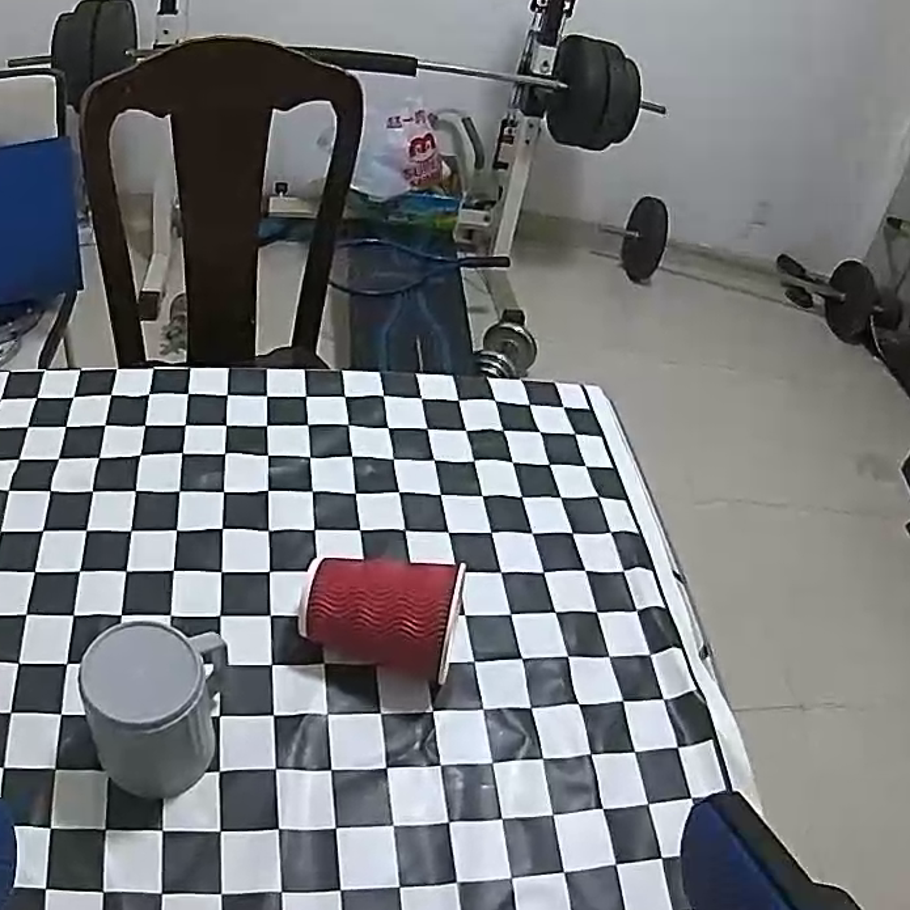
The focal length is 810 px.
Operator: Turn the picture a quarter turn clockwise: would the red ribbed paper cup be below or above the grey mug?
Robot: below
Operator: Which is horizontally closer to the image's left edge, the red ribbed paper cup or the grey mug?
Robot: the grey mug
